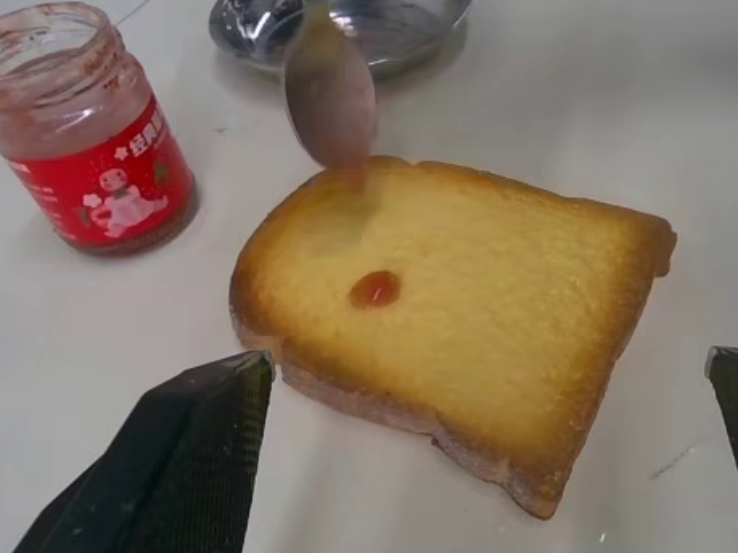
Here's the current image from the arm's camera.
**Question:** Assuming x increases rightward, does the jar have a smaller x-coordinate than the image's centre pixel?
**Answer:** yes

**Question:** Is a small rightward camera yaw a good way to centre the jar?
**Answer:** no

**Question:** To retreat from the crust, should a gripper at the image's centre head left or right in the picture?
**Answer:** left

**Question:** Would a person facing the camera need to reach to their left to get the crust?
**Answer:** yes

